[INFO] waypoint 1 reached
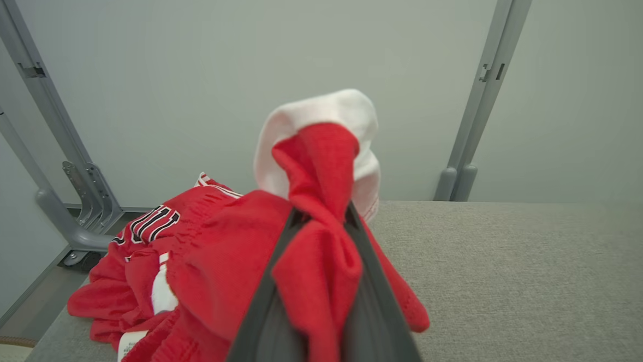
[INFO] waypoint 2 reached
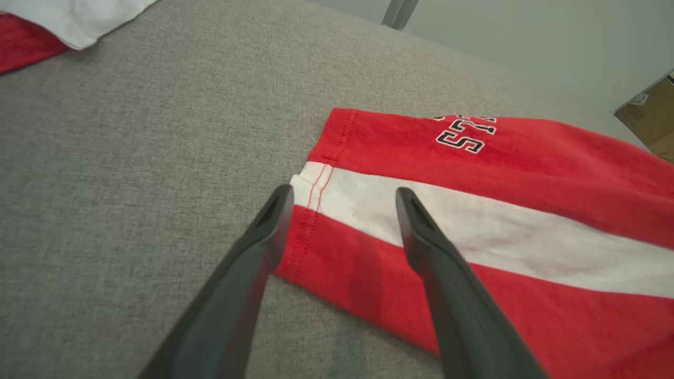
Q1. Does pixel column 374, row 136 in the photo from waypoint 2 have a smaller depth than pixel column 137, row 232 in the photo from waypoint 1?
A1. Yes.

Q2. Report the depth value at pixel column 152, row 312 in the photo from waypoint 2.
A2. 3.6 in.

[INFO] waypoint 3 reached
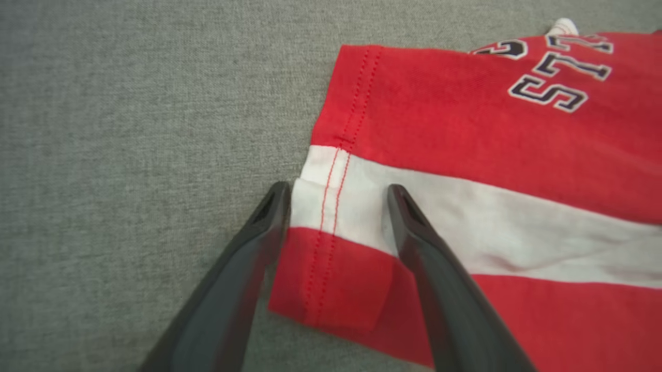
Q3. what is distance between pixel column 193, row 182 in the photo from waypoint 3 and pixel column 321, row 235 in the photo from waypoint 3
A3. 1.9 in.

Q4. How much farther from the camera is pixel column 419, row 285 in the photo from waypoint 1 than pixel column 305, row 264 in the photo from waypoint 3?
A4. 6.5 in.

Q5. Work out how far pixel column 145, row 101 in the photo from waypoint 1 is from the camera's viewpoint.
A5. 20.9 in.

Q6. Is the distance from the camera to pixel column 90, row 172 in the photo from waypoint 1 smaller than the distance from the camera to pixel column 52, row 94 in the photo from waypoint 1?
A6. No.

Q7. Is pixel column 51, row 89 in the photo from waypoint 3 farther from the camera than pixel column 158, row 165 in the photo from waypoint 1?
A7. No.

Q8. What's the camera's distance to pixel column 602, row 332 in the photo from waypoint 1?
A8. 8.5 in.

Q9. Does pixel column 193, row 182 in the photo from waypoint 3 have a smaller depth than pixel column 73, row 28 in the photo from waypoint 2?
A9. Yes.

